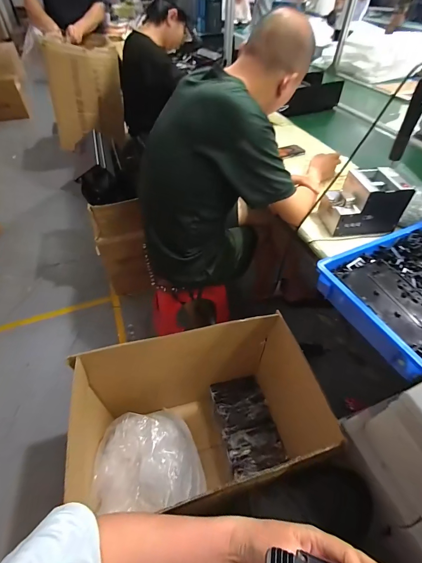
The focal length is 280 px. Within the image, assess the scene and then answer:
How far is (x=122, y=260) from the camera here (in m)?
1.516

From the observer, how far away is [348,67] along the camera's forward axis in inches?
73.24

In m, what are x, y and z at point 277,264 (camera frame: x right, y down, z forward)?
(0.358, -0.090, 1.486)

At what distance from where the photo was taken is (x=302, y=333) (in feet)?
4.474

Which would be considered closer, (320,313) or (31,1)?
(320,313)

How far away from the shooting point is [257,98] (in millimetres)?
751

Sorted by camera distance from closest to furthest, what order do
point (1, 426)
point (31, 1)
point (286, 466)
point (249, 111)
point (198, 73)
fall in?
point (286, 466), point (249, 111), point (198, 73), point (1, 426), point (31, 1)

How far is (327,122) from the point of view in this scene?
153.9 cm

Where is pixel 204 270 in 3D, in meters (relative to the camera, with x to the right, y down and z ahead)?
(-0.023, -0.038, 0.962)

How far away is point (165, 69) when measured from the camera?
48.86 inches

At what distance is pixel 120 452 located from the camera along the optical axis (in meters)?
0.796

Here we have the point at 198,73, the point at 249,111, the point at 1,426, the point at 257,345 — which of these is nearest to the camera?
the point at 249,111

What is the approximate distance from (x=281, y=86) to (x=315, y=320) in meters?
1.002

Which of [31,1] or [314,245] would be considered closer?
[314,245]

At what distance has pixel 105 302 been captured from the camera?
153.2 cm

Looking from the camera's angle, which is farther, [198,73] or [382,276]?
[198,73]

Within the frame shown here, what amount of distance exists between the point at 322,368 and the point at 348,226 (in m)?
0.785

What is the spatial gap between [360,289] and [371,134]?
42.48 inches

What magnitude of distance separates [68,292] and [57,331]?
280 millimetres

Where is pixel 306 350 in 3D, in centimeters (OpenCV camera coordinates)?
(45.8, 33.0, 133.7)

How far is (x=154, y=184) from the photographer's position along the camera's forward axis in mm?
839

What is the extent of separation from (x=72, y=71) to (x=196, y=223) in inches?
55.72

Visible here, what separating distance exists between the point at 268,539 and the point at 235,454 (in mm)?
720
